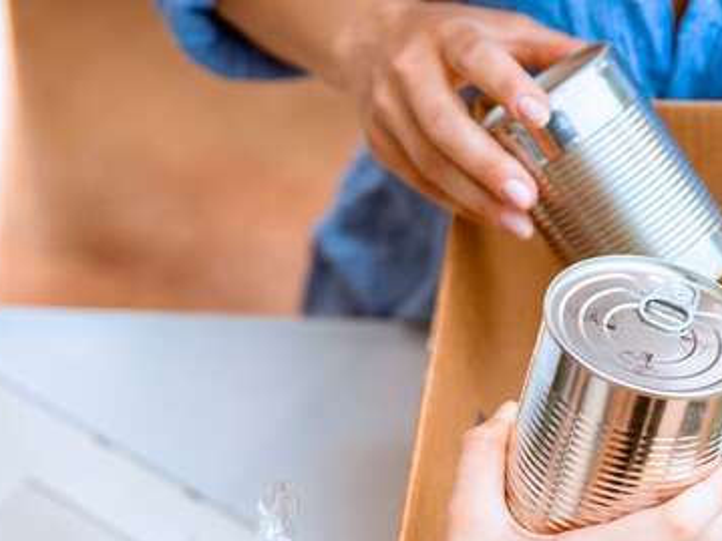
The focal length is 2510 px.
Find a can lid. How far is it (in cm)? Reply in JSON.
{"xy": [652, 326], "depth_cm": 83.2}
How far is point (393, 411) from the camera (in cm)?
125.6
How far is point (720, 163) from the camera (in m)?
1.074
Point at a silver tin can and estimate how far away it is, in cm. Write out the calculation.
Location: (626, 391)
Edges: (537, 529), (700, 276)
Apparent size = √((700 − 537)² + (529 − 276)²) = 301 px
Actual size ≈ 10.0 cm
Depth = focal length × actual size ÷ apparent size = 2510 × 10.0 ÷ 301 = 83.4 cm
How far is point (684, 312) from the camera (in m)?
0.831
